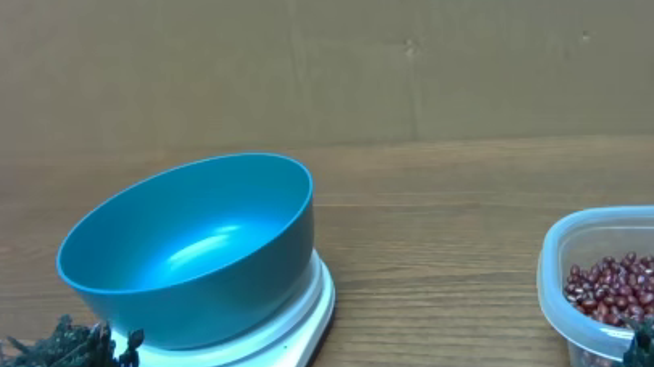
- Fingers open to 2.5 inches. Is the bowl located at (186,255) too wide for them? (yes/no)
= yes
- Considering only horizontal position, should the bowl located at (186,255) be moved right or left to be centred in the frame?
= right
